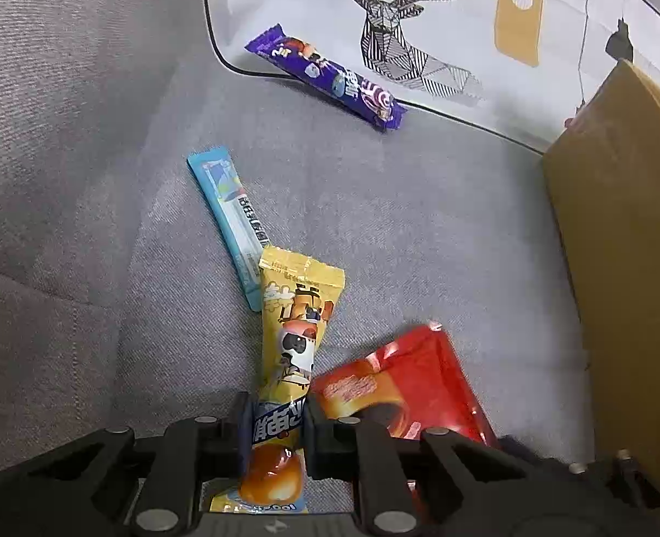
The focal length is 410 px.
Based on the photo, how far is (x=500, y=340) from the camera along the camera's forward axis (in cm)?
23.1

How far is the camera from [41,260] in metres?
0.110

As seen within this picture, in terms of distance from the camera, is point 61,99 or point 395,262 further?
point 395,262

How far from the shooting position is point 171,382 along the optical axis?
17.2cm

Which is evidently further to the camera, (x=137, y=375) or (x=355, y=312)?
(x=355, y=312)

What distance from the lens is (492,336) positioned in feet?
0.757

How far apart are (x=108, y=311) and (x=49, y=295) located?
0.140ft

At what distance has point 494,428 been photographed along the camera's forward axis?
0.202 meters

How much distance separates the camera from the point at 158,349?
0.179 meters

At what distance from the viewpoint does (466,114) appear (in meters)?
0.337

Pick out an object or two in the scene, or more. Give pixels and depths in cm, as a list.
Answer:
- grey sofa (17,212): 9.1 cm
- yellow snack packet (298,332): 15.7 cm

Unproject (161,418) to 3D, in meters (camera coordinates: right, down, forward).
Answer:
(-0.075, 0.067, 0.162)

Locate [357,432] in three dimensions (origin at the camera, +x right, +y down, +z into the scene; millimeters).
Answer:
(8, 41, 98)

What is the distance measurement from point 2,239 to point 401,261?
202mm

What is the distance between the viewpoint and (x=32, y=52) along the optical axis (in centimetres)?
8.3

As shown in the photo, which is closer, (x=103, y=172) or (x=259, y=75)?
(x=103, y=172)

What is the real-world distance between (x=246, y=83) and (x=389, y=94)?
0.108 m

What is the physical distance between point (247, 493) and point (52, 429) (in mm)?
76
